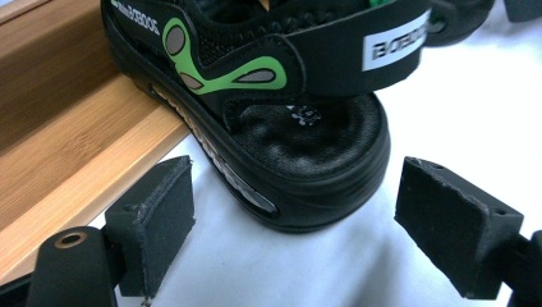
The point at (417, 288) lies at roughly 4.0 inches from the camera.
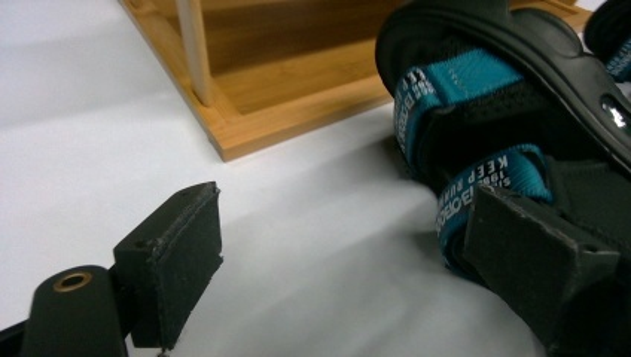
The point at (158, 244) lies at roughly 2.5 inches from the camera.
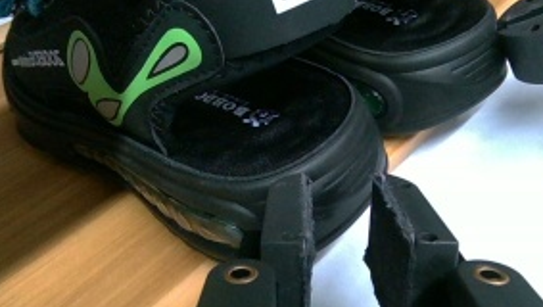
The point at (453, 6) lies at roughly 6.1 inches from the camera.
